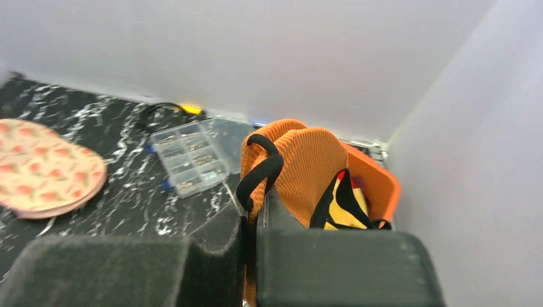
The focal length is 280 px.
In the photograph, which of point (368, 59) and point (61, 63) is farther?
point (61, 63)

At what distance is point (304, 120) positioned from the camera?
0.873 metres

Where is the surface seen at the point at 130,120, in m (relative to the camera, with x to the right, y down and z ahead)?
(-0.401, -0.102, 0.782)

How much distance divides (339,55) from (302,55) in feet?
0.308

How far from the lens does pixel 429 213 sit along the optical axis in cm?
63.3

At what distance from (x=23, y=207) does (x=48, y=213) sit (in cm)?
4.4

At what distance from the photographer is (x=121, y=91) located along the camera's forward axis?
83.6 centimetres

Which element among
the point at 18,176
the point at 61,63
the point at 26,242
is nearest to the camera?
the point at 26,242

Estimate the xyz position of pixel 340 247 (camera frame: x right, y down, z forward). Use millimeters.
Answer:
(8, 11, 33)

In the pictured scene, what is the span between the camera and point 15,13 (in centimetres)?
68.8

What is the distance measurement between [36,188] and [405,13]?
88.2 centimetres

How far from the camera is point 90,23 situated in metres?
0.691

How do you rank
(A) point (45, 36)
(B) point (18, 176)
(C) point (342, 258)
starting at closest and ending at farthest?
(C) point (342, 258), (B) point (18, 176), (A) point (45, 36)

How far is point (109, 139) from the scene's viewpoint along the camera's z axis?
0.729 meters

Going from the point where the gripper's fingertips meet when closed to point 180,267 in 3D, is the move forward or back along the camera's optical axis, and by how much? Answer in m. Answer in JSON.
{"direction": "back", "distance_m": 0.117}

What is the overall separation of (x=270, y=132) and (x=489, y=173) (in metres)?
0.537

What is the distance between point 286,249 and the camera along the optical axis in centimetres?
3.3

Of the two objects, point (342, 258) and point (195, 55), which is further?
point (195, 55)

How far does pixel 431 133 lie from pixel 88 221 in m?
0.817

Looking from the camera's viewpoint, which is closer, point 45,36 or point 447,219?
point 447,219

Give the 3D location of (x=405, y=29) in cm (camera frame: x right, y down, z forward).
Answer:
(30.8, -29.4, 63.5)

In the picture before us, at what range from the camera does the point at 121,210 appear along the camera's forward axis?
613 millimetres

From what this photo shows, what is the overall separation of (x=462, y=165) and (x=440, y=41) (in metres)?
0.300

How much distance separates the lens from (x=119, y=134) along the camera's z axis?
0.745 metres

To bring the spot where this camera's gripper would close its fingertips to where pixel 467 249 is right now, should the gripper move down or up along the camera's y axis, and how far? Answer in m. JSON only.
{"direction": "down", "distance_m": 0.156}

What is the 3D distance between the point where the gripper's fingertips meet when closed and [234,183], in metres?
0.575

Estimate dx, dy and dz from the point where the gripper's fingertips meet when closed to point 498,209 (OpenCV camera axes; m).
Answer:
(0.394, 0.073, 0.319)
